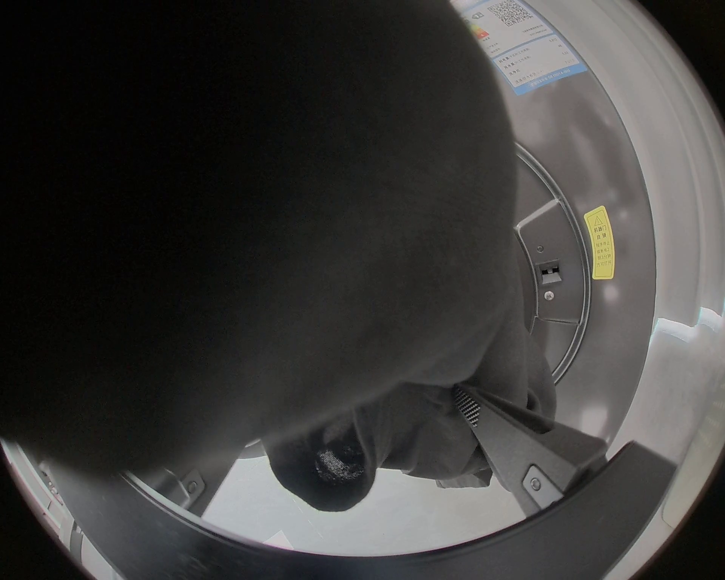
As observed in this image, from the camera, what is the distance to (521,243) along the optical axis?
13.5 cm

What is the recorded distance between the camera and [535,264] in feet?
0.434

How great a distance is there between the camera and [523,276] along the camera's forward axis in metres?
0.143

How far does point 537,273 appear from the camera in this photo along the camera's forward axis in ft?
0.438

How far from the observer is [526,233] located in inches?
5.06

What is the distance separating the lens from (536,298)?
14.1cm

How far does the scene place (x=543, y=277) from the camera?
13.0 cm
